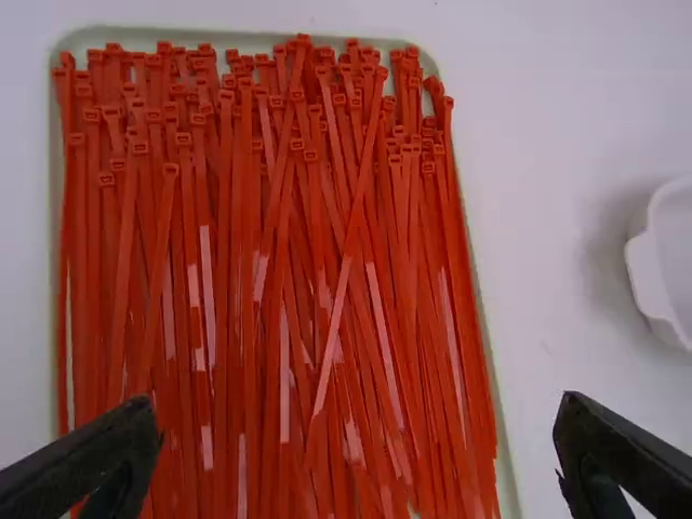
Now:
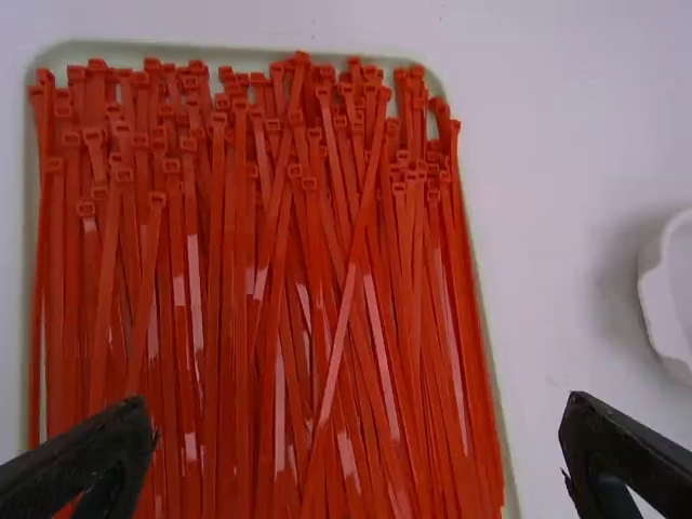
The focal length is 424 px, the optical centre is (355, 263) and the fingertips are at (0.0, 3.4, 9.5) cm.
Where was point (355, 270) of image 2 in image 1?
[354, 238]
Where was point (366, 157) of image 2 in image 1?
[363, 131]
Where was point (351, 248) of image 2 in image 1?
[351, 216]
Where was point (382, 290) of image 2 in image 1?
[380, 257]
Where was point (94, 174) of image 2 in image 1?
[113, 147]
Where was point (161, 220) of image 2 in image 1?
[174, 188]
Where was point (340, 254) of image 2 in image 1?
[339, 221]
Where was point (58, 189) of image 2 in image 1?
[81, 162]
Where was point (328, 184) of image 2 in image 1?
[328, 156]
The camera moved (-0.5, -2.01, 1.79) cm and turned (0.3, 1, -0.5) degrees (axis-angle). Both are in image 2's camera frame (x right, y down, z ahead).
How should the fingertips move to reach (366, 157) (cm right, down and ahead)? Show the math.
Match in image 1: (363, 131)
Lens distortion: small
With the camera's turn undone = (363, 131) rotated by (-0.3, -1, 0.5) degrees = (357, 133)
Disparity in y = 133 - 157 = -24 px
Pixels from centre = 133 - 263 = -130 px
Depth = (focal length × move down - pixels from centre × move ahead) / disparity = (424 × (-2.01) - (-130) × 1.79) / (-24) = (-852.24 - (-232.7)) / (-24) = -619.54 / (-24) = 25.8 cm
Right of the camera = (x - centre x) × depth / focal length = (366 - 355) × 25.8 / 424 = 0.7 cm
Down from the camera = (y - centre y) × depth / focal length = (157 - 263) × 25.8 / 424 = -6.5 cm
Offset = (right, down, depth) - fingertips = (0.7, -6.5, 25.8) - (0.0, 3.4, 9.5) = (0.7, -9.9, 16.3) cm
Between the fingers? no
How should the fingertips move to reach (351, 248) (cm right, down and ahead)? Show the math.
Match in image 1: (351, 216)
Lens distortion: small
With the camera's turn undone = (351, 216) rotated by (-0.3, -1, 0.5) degrees = (344, 218)
Disparity in y = 218 - 248 = -30 px
Pixels from centre = 218 - 263 = -45 px
Depth = (focal length × move down - pixels from centre × move ahead) / disparity = (424 × (-2.01) - (-45) × 1.79) / (-30) = (-852.24 - (-80.55)) / (-30) = -771.69 / (-30) = 25.7 cm
Right of the camera = (x - centre x) × depth / focal length = (351 - 355) × 25.7 / 424 = -0.2 cm
Down from the camera = (y - centre y) × depth / focal length = (248 - 263) × 25.7 / 424 = -0.9 cm
Offset = (right, down, depth) - fingertips = (-0.2, -0.9, 25.7) - (0.0, 3.4, 9.5) = (-0.2, -4.3, 16.2) cm
Between the fingers? no
